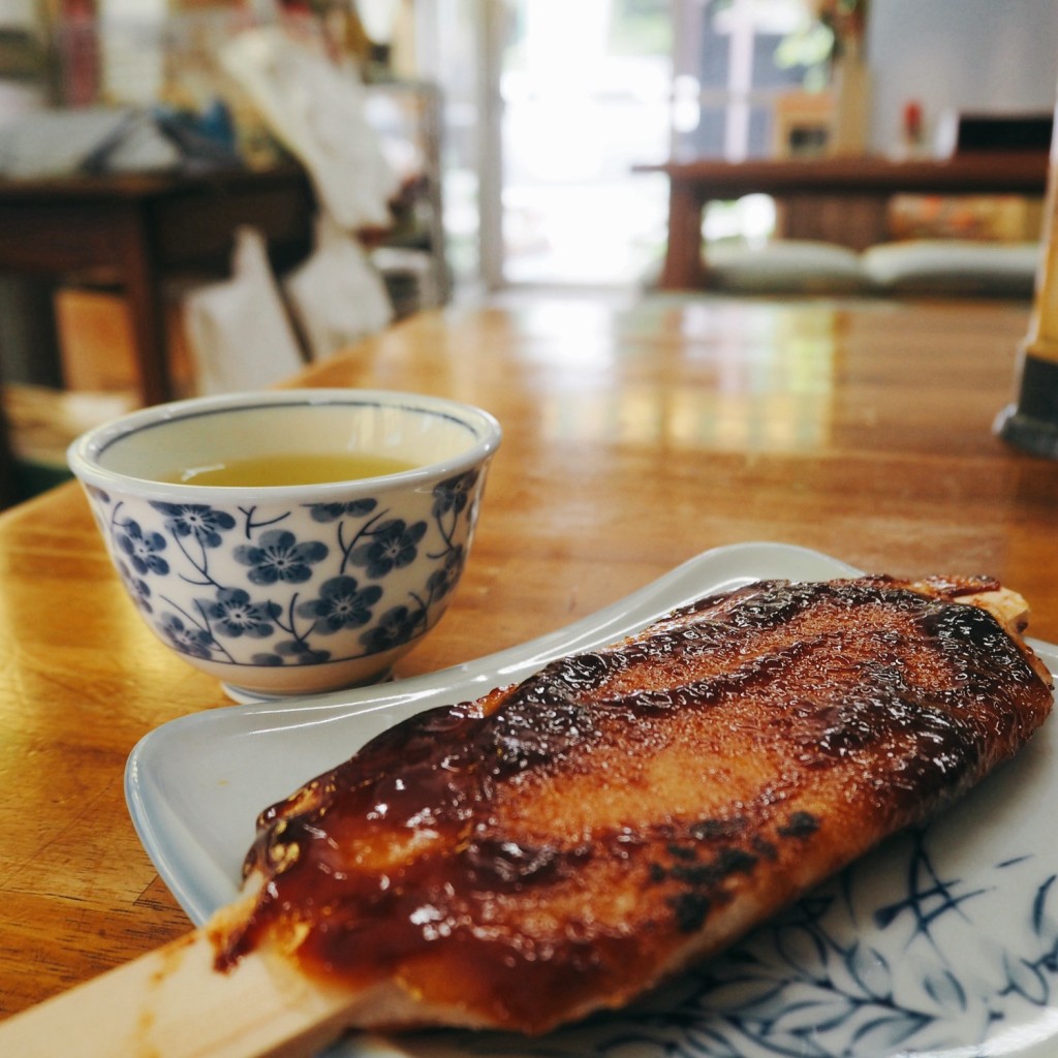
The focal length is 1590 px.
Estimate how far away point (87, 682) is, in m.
0.35
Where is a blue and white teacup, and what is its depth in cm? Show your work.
Position in the image: (290, 538)
Edges: (102, 535), (474, 523)
Span in pixels = √((474 − 102)² + (535 − 523)²) = 372 px
True span ≈ 7.8 cm
Distance = focal length × true span ÷ span in pixels = 1590 × 7.8 ÷ 372 = 33.3 cm
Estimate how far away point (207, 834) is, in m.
0.31
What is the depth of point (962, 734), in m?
0.31
